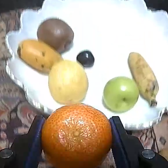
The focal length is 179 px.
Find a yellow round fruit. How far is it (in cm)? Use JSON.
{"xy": [68, 82], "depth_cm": 21.8}
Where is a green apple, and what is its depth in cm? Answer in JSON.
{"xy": [121, 94], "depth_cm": 21.7}
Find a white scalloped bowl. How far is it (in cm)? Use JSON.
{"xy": [166, 29], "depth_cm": 28.4}
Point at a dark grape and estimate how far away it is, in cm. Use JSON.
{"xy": [85, 58], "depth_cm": 27.9}
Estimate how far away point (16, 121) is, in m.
0.236
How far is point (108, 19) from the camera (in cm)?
33.8
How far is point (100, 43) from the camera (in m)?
0.325
